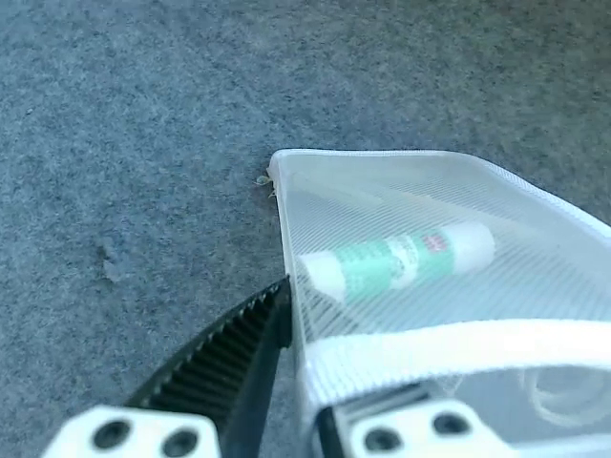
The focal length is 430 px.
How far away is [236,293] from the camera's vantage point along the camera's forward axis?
0.845 feet

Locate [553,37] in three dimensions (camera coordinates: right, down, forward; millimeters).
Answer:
(192, -145, 332)

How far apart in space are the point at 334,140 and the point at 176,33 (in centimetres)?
13.4

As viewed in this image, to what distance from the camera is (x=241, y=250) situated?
265 millimetres

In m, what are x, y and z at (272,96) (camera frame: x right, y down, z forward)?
(-0.021, -0.088, 0.296)

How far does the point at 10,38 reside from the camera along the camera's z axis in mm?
289

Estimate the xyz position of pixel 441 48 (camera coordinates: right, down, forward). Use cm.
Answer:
(10.2, -13.1, 31.9)

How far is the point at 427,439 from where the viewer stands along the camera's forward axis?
69 mm

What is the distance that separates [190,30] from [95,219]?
5.81 inches

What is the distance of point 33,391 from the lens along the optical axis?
23.4 cm

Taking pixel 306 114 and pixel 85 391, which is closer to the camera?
pixel 85 391

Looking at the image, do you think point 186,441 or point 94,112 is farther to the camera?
point 94,112

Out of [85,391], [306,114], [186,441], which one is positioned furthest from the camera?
[306,114]

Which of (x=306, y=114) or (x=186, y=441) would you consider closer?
(x=186, y=441)

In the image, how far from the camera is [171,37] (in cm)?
30.1

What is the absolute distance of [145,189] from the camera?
27.0cm

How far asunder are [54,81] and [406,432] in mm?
308

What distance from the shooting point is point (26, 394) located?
23.3cm

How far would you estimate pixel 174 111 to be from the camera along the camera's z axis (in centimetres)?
28.6

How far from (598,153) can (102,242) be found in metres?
0.34

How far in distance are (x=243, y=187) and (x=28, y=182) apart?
13.1 centimetres

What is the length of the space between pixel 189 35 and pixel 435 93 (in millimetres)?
178

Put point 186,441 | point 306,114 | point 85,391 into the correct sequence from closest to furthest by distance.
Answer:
1. point 186,441
2. point 85,391
3. point 306,114
